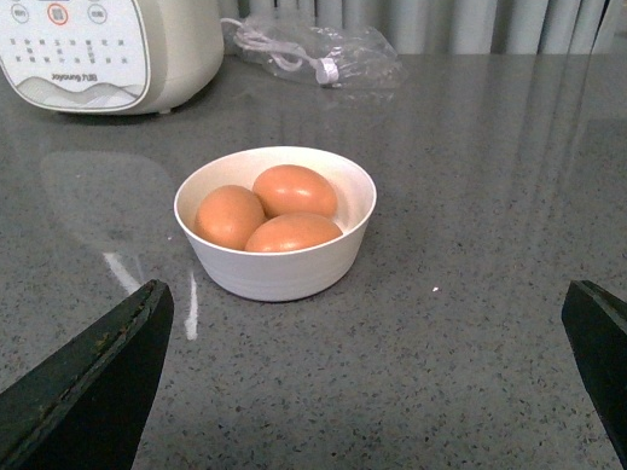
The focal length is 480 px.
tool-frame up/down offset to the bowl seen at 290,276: 9.4cm down
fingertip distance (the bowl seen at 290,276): 15.1cm
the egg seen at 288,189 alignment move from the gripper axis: 2.9cm to the left and 8.3cm down
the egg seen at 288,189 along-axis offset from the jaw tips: 18.5cm
